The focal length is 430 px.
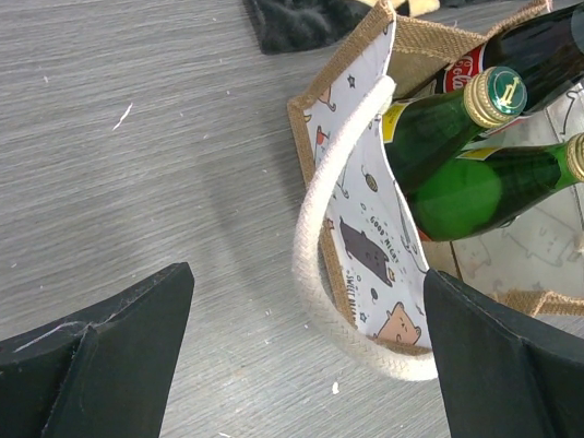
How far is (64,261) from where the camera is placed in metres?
0.301

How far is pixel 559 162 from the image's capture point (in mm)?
234

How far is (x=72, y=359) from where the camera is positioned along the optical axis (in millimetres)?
77

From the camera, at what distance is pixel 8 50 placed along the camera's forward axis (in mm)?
308

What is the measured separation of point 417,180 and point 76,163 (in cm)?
23.8

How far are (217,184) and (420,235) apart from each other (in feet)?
0.554

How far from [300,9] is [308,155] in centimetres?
13.1

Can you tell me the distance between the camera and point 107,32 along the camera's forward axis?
13.01 inches

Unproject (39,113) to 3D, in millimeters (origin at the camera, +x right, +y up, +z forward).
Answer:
(-177, 74, 308)

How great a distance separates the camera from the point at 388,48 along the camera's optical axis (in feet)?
0.733

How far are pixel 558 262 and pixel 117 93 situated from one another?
1.138ft

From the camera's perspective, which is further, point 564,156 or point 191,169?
point 191,169

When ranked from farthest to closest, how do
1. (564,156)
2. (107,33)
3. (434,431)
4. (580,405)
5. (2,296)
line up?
1. (434,431)
2. (107,33)
3. (2,296)
4. (564,156)
5. (580,405)

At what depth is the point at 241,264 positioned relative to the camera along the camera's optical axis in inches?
13.32

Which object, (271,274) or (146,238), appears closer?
(146,238)

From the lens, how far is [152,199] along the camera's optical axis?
32.4 centimetres

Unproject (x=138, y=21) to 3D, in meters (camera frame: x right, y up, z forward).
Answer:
(-0.119, 0.153, 0.339)

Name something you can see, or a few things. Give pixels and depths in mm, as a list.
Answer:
- cream handle (311, 248): 154 mm
